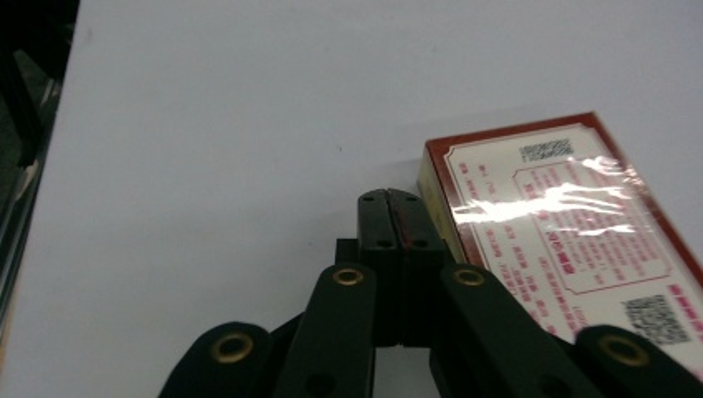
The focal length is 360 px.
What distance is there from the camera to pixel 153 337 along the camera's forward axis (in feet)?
0.398

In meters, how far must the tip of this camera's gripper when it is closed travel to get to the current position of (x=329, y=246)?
0.029

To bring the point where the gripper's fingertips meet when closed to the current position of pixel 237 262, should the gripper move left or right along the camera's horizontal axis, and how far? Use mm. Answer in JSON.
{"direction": "left", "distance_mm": 52}

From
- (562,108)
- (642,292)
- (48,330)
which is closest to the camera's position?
(642,292)

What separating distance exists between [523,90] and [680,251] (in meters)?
0.088

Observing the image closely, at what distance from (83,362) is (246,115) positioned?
11.3 centimetres

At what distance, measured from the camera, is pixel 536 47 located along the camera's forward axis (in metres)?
0.174

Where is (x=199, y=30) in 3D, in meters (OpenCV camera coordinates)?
(-0.085, -0.094, 0.200)

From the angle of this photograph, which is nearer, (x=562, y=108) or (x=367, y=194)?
(x=367, y=194)

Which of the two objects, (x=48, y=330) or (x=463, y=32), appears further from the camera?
(x=463, y=32)

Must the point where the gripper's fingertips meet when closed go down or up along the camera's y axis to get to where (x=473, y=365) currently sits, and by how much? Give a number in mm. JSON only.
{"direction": "down", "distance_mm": 20}

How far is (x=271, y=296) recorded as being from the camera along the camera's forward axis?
0.412 ft

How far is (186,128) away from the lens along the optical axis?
16.7 cm

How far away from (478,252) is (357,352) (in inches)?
2.61

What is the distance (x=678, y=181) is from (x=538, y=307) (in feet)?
0.287

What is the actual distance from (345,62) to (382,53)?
0.019 meters

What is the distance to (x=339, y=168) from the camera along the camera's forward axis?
0.149 metres

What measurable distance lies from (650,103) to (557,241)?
9.7 centimetres

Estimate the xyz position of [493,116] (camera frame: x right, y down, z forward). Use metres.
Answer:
(0.061, -0.036, 0.156)

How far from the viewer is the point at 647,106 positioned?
153mm

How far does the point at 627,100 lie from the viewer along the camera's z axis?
0.156m

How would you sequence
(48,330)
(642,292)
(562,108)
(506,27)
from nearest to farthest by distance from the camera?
(642,292) < (48,330) < (562,108) < (506,27)

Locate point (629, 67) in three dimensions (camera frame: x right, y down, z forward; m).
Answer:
(0.127, -0.061, 0.164)

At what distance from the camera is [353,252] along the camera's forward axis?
88 mm

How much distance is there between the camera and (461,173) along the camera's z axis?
0.392 ft

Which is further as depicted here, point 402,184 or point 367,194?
point 402,184

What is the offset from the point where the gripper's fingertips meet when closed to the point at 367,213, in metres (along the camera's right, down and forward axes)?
(-0.006, -0.004, -0.021)
